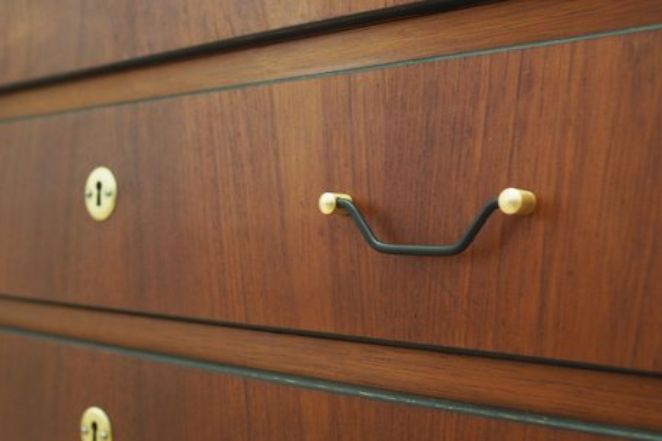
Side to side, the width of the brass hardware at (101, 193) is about 1.0in.
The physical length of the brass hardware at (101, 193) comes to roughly 1.6in.
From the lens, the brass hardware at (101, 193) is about 33.7in away.
